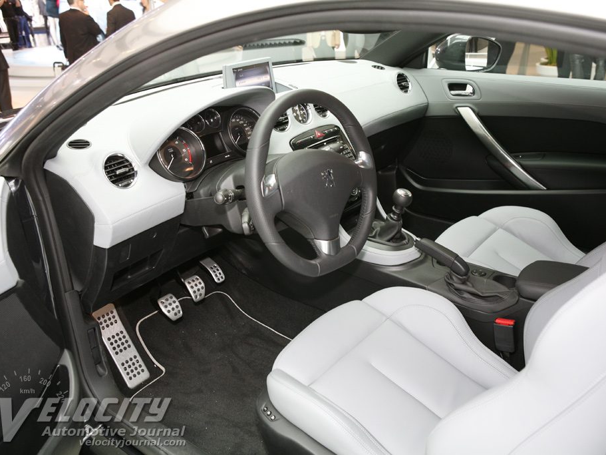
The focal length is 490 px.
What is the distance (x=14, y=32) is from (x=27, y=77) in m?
1.17

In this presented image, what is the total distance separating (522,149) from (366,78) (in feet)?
2.97

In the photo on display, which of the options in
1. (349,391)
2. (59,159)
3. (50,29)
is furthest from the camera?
(50,29)

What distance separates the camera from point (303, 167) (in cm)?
134

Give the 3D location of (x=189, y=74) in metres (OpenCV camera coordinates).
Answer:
(-0.53, -0.72, 2.33)

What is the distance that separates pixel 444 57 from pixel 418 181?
715 mm

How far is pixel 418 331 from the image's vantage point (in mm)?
1390

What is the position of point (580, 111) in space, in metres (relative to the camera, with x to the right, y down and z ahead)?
(1.32, -0.55, 2.31)

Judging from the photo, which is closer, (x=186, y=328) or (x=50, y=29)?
(x=186, y=328)

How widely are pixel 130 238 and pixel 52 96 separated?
62 centimetres

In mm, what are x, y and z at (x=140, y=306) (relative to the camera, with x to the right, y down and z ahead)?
(-748, 361, 2287)

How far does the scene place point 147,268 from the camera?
185cm

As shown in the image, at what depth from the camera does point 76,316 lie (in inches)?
62.1

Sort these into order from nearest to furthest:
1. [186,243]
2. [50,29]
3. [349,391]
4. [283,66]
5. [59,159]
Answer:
[349,391], [59,159], [186,243], [283,66], [50,29]

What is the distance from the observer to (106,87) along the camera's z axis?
998 millimetres

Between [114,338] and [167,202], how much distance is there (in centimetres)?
76

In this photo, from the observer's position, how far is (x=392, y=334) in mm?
1375

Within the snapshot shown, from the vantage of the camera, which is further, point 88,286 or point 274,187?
point 88,286

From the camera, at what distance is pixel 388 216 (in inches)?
81.1

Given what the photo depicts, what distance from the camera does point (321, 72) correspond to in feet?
8.45

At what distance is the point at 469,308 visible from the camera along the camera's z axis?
1563mm

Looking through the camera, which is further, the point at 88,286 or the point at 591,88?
the point at 591,88

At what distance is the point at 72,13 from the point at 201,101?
16.2ft
